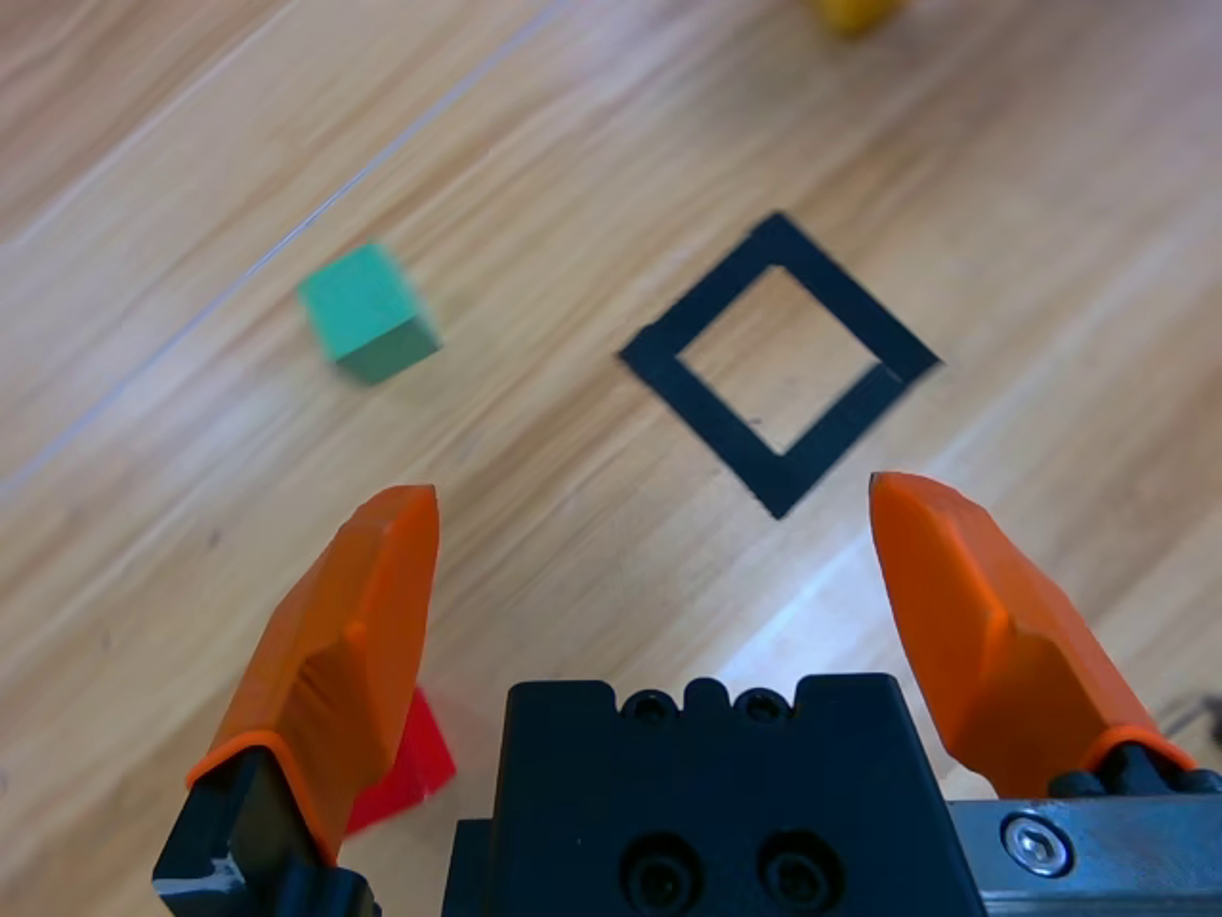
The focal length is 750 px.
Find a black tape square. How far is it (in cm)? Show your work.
Position in the image: (778, 478)
Edges: (701, 281), (856, 438)
Size in the image = √((856 − 701)² + (438 − 281)²) = 221 px
True size ≈ 9.8 cm
Depth = focal length × true size ÷ size in the image = 750 × 9.8 ÷ 221 = 33.3 cm
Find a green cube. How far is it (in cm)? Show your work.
Position in the image: (371, 323)
Edges: (336, 260), (398, 370)
Size in the image = √((398 − 336)² + (370 − 260)²) = 126 px
True size ≈ 5.3 cm
Depth = focal length × true size ÷ size in the image = 750 × 5.3 ÷ 126 = 31.5 cm
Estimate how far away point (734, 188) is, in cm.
34.8
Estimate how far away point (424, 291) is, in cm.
35.1
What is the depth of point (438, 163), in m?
0.362
